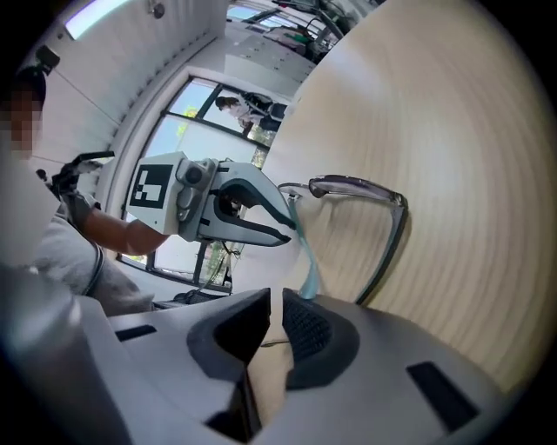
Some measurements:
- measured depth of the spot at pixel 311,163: 0.199 metres
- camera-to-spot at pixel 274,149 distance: 0.495 metres
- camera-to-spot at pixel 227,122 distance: 1.792 metres
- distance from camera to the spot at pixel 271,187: 0.136 metres
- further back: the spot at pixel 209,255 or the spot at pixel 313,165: the spot at pixel 209,255
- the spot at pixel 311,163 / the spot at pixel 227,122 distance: 2.422 metres
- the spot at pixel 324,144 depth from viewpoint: 0.177 metres
